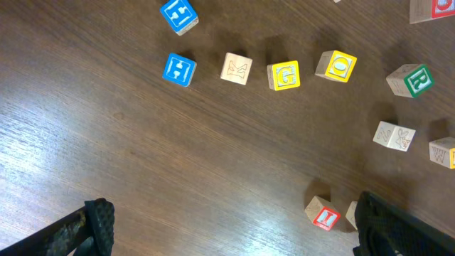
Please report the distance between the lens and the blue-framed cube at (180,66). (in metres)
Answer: 0.261 m
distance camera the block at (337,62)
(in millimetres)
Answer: 269 mm
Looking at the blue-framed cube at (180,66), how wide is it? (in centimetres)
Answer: 3.1 cm
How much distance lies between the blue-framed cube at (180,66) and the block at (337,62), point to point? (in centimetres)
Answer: 18.2 cm
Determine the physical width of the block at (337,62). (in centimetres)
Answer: 3.9 cm
